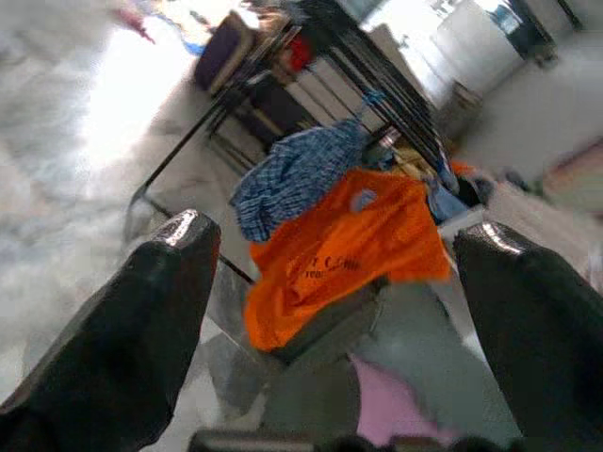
- estimated depth of the spot at (47,227) (meters): 0.957
- estimated depth of the spot at (323,132) (meters): 0.729
- sensor-to-spot at (330,350) distance (meters): 0.929
